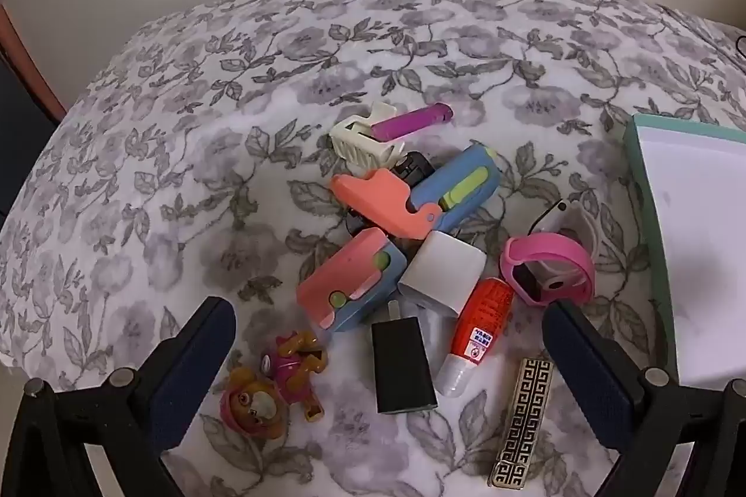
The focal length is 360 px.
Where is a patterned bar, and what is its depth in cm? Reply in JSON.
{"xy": [525, 425], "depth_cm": 16.2}
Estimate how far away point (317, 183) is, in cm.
29.3
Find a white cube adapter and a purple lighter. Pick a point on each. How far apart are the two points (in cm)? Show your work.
White cube adapter: pixel (442, 273), depth ≈ 21.0 cm
Purple lighter: pixel (413, 120), depth ≈ 28.4 cm
Gap in the image plane ≈ 10.7 cm
Depth gap = 28.4 - 21.0 = 7.4 cm
Distance = sqrt(gap in the image plane^2 + depth gap^2) = sqrt(10.7^2 + 7.4^2) = 13.0 cm
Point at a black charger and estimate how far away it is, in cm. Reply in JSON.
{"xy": [402, 366], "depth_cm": 17.2}
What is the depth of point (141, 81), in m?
0.465
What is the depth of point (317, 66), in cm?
38.3
